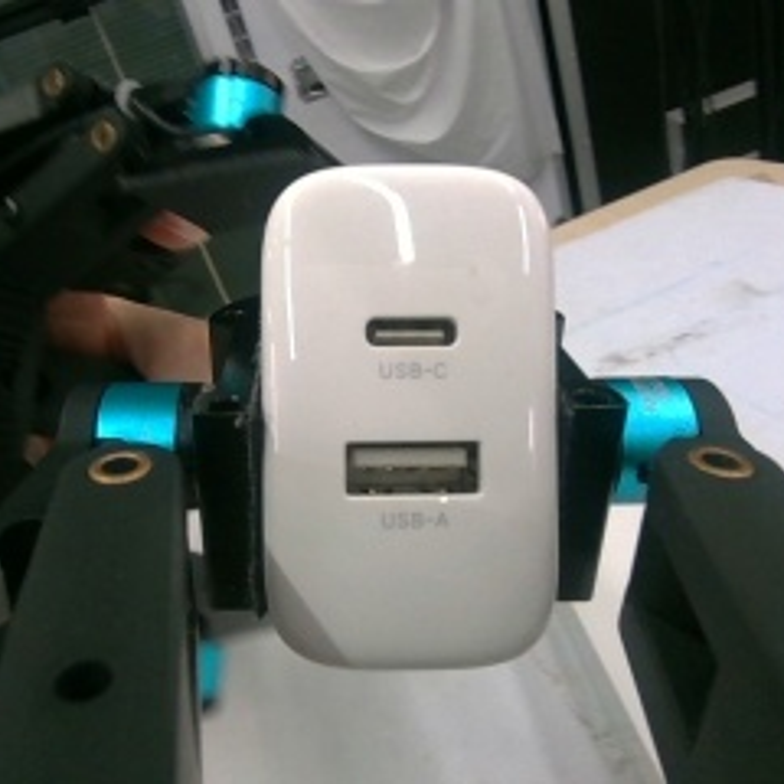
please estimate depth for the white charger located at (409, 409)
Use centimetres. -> The white charger located at (409, 409) sits about 8.5cm away.
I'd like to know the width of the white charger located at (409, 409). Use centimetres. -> Close to 3.5cm.
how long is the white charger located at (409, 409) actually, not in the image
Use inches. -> About 2.4in.
